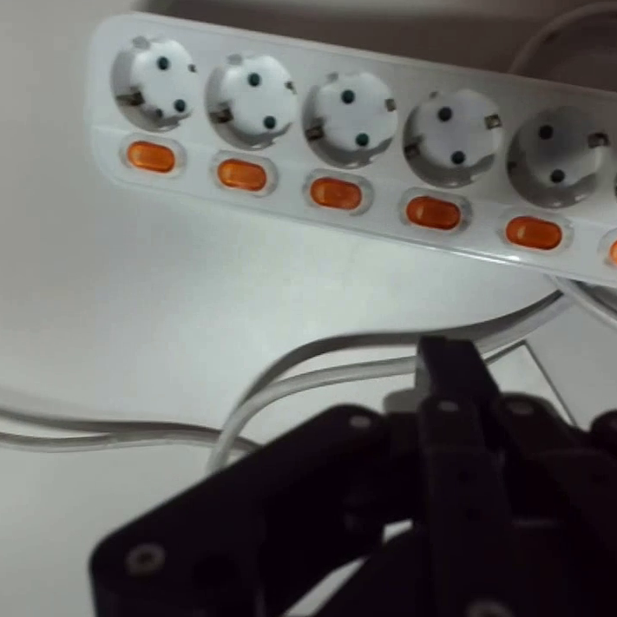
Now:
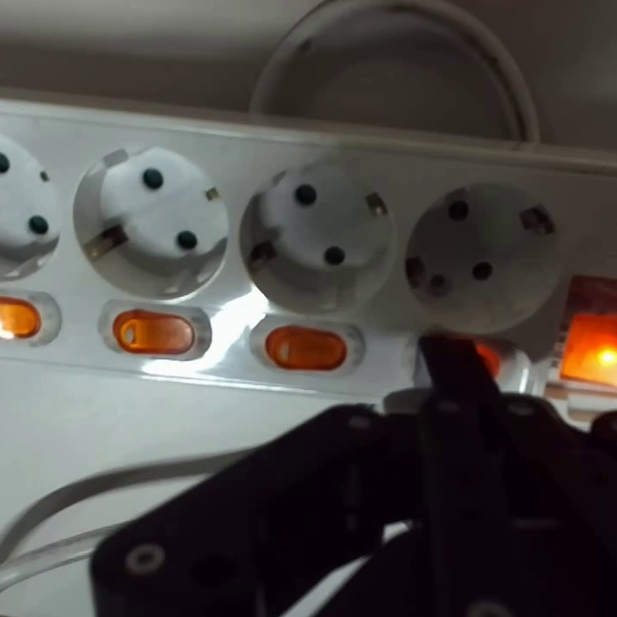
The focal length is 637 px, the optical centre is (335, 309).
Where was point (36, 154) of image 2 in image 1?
[390, 87]
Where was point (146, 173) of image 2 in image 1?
[441, 110]
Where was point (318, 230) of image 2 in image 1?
[549, 157]
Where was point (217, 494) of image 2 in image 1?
on the gripper
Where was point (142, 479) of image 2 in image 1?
[371, 340]
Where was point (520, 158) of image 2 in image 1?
out of view
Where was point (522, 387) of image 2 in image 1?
out of view
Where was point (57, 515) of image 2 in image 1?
[305, 361]
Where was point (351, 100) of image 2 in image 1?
[575, 74]
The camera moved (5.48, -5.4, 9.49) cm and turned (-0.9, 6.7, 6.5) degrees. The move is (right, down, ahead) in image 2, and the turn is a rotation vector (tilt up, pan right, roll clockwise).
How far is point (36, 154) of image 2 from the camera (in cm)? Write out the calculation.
Match in image 1: (390, 87)
Lens distortion: small
Without the rotation = (390, 87) rotated by (0.9, -6.7, -6.5) degrees = (289, 75)
Parallax in x = 289 - 36 = 253 px
Pixels from centre = 289 - 335 = -46 px
Depth = (focal length * move right - pixels from centre * move ahead) / parallax = (637 * 5.48 - (-46) * 9.49) / 253 = (3490.76 - (-436.54)) / 253 = 3927.3 / 253 = 15.5 cm
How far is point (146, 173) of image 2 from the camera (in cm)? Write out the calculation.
Match in image 1: (441, 110)
Lens distortion: small
Without the rotation = (441, 110) rotated by (0.9, -6.7, -6.5) degrees = (343, 95)
Parallax in x = 343 - 146 = 197 px
Pixels from centre = 343 - 335 = 8 px
Depth = (focal length * move right - pixels from centre * move ahead) / parallax = (637 * 5.48 - 8 * 9.49) / 197 = (3490.76 - 75.92) / 197 = 3414.84 / 197 = 17.3 cm
